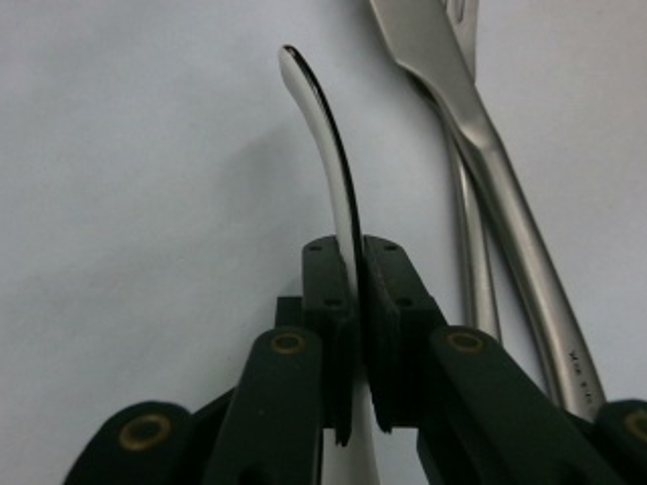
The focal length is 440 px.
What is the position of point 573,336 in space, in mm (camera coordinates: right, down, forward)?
(79, 30, 140)

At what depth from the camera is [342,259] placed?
9.6 cm

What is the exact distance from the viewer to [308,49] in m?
0.13

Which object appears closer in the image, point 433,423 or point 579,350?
point 433,423

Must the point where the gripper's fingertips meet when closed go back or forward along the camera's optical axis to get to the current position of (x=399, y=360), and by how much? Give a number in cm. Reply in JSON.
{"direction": "back", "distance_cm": 3.7}

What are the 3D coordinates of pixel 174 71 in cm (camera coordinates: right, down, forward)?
(-4.1, -4.7, 11.9)

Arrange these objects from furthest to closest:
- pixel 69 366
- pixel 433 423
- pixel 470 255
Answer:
pixel 470 255 > pixel 69 366 > pixel 433 423

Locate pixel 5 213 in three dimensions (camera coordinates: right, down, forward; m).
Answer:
(-0.081, -0.007, 0.108)

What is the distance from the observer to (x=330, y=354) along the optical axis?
0.08m

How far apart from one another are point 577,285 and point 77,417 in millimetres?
154

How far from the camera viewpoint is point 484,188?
13.1cm

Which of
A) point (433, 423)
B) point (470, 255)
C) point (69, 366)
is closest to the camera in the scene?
point (433, 423)

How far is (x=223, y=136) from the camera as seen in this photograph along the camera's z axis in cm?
12.2

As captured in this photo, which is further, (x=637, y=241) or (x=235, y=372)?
(x=637, y=241)

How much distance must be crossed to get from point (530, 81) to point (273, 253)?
10.1 centimetres

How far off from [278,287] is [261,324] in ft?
0.04

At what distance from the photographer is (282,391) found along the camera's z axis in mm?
61

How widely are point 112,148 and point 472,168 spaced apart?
101 mm

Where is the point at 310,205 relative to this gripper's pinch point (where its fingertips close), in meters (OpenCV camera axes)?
(-0.011, -0.018, 0.013)

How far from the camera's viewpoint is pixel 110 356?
113 mm

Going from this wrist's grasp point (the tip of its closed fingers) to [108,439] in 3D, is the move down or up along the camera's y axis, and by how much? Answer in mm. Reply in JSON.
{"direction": "down", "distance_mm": 17}

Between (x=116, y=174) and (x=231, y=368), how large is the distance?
6.1 cm

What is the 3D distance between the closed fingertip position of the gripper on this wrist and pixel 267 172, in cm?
3.7

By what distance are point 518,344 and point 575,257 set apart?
0.115 ft

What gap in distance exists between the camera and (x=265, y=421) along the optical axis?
55mm

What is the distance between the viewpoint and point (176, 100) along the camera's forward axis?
0.390 feet

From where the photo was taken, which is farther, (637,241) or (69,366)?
(637,241)
